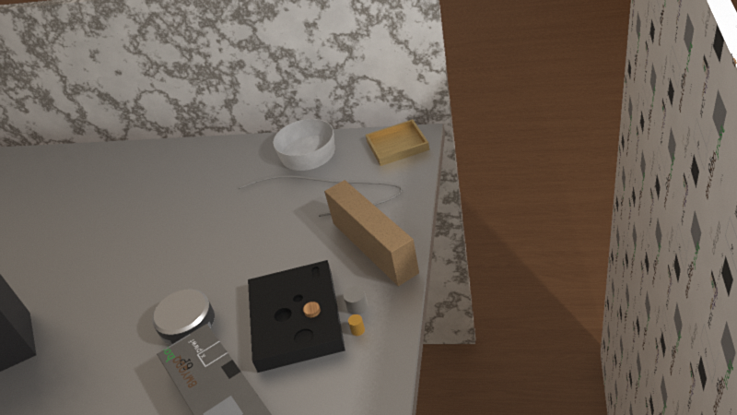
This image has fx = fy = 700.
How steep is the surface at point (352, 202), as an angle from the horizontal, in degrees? Around 0°.
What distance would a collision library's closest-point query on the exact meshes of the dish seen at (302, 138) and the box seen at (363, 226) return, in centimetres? Around 15.0 centimeters.
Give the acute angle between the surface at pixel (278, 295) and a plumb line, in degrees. Around 90°.
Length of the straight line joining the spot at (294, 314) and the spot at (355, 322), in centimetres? Around 9.1 centimeters.
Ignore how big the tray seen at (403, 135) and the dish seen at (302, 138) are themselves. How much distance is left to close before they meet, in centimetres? Around 5.8 centimeters.
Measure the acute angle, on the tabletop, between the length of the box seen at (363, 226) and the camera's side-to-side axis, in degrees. Around 56°.
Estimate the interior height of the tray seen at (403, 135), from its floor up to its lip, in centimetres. Around 1.3 centimeters.
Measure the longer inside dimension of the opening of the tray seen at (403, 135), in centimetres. Around 8.7 centimeters.
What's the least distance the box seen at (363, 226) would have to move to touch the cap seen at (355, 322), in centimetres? Around 8.5 centimeters.
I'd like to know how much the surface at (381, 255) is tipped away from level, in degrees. Around 90°.
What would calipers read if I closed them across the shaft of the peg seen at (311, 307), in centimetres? Around 2.3 centimeters.
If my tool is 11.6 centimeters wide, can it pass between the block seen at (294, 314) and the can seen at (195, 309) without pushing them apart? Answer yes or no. No.
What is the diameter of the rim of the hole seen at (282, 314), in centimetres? Around 2.5 centimeters.
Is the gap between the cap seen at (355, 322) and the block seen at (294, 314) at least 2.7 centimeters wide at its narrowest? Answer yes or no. No.
